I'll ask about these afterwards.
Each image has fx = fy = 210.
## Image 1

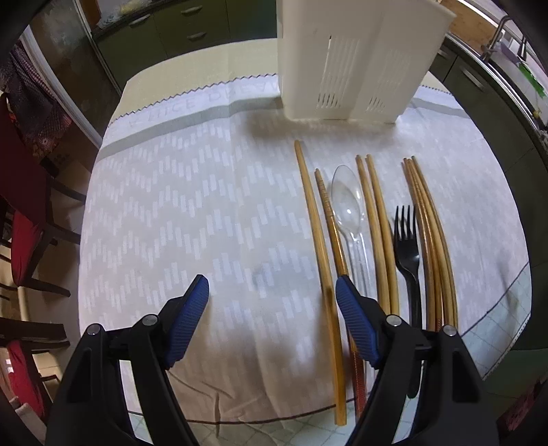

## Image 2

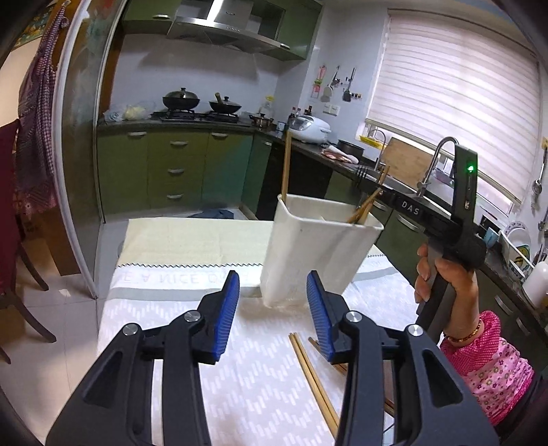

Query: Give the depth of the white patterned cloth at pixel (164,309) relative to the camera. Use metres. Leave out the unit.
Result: 0.253
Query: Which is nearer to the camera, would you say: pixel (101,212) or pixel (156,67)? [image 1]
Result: pixel (101,212)
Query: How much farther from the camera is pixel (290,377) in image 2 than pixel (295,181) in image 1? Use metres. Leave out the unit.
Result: 0.043
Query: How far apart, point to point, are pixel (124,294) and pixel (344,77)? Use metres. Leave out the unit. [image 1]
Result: 0.260
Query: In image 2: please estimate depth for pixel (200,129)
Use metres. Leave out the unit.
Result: 1.411
